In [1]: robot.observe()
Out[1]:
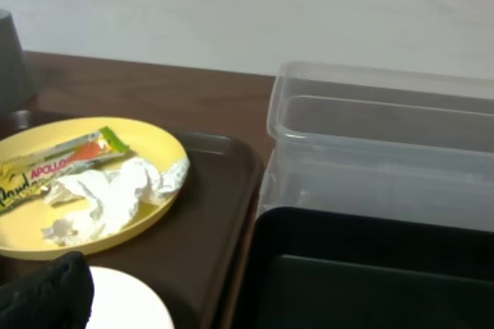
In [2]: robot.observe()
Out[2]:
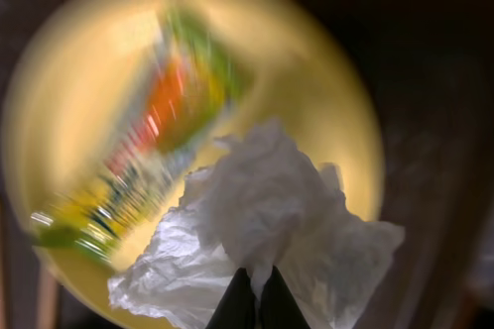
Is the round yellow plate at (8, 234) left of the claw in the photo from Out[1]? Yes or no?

yes

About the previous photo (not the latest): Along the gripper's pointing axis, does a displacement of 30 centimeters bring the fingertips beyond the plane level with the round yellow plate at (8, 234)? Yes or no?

yes

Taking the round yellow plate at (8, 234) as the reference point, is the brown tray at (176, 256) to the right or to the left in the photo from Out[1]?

right

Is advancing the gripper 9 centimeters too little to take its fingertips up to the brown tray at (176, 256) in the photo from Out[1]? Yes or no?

yes

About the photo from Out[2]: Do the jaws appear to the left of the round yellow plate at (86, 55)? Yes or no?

no

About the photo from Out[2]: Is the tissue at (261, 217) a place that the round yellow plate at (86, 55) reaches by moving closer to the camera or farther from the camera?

closer

